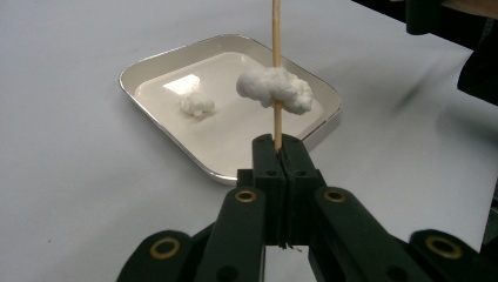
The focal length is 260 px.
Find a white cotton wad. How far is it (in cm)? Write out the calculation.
Location: (196, 102)
Opposite edges: (180, 104), (214, 104)
Apparent size = 214 - 180 = 34 px
Physical size: about 2.7 cm
Distance from the camera = focal length * physical size / apparent size = 260 * 2.7 / 34 = 20.6 cm
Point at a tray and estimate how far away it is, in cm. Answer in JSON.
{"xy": [213, 138], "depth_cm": 19.7}
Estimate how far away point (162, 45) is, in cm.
27.8
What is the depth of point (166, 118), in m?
0.204
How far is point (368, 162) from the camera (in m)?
0.207
